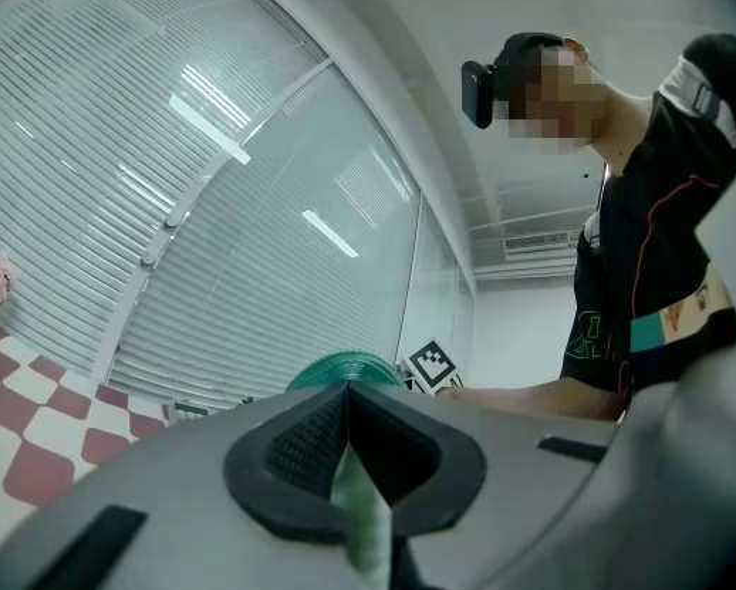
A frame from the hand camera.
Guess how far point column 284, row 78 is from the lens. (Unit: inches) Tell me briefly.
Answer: Point column 284, row 78 is at a depth of 21.4 inches.
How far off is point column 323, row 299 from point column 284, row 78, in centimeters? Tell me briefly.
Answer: Going straight from point column 284, row 78 to point column 323, row 299 covers 87.5 centimeters.
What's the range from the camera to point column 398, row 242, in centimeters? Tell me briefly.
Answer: Point column 398, row 242 appears at a camera distance of 117.8 centimeters.
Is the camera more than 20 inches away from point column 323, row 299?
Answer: yes
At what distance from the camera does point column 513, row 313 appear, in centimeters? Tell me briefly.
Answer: In this image, the depth of point column 513, row 313 is roughly 284.6 centimeters.
